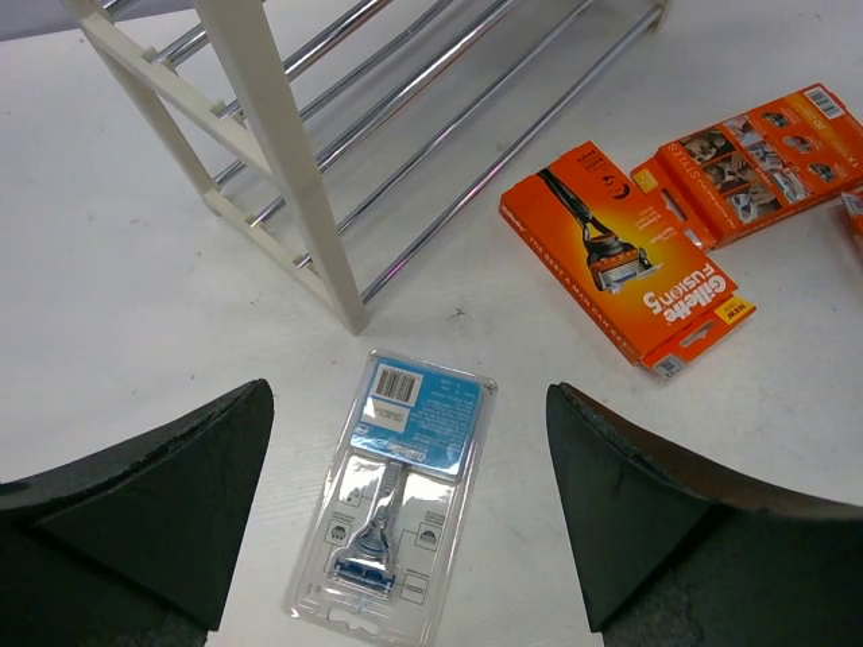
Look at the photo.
> Which side of the photo is the orange pack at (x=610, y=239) not on, left or right?
Left.
> Going by the picture, should the orange pack be shifted left or right to make it more off-centre?
Right.
